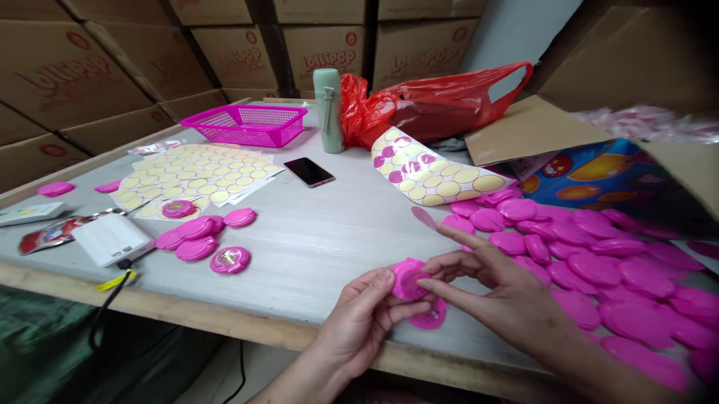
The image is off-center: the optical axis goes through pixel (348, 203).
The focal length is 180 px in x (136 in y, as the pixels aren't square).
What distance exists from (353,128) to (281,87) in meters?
1.373

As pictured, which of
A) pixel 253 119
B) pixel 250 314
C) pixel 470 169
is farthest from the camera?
pixel 253 119

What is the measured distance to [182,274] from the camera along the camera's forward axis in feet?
0.917

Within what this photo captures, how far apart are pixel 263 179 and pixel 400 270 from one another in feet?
1.355

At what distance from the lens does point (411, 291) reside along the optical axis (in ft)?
0.618

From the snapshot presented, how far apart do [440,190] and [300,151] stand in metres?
0.447

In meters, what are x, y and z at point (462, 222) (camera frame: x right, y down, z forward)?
(0.213, 0.047, 0.329)

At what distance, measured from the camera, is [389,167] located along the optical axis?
0.449 m

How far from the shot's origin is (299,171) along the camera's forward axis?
62.0cm

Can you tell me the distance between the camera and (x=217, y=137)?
0.608 metres

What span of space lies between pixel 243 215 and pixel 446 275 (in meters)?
0.359

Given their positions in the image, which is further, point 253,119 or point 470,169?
point 253,119

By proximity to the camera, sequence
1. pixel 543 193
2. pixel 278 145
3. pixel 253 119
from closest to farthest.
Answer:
pixel 543 193 → pixel 278 145 → pixel 253 119

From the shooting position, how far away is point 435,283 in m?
0.176

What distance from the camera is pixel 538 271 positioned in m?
0.260

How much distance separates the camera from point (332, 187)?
43.1 centimetres

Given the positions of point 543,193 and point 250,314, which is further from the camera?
point 543,193

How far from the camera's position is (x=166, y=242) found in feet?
1.012

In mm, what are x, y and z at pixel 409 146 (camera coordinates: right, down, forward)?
(150, -185, 431)

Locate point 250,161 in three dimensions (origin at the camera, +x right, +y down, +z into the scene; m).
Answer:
(-0.278, -0.159, 0.503)

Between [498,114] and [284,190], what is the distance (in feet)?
1.930

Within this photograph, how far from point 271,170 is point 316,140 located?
0.258 metres

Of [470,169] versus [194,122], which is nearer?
[470,169]
